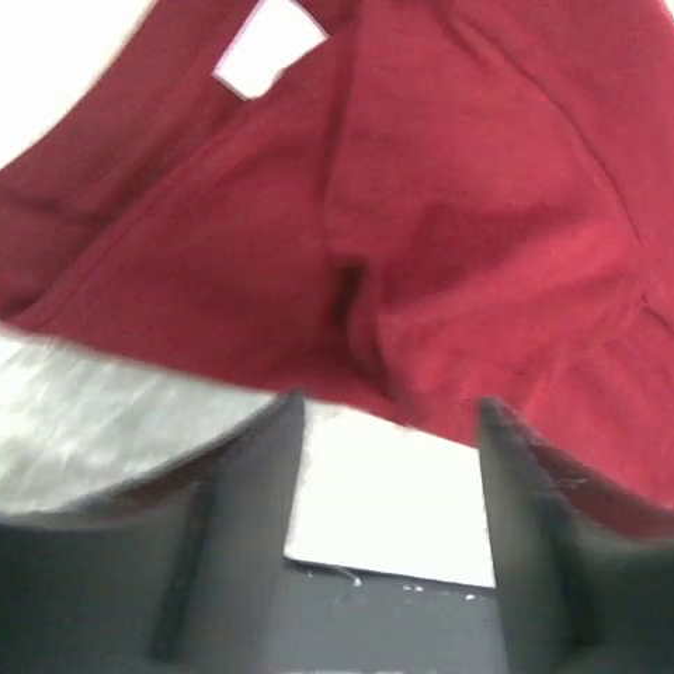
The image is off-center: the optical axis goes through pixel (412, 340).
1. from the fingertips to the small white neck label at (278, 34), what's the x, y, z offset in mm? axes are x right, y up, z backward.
(-38, 118, -29)
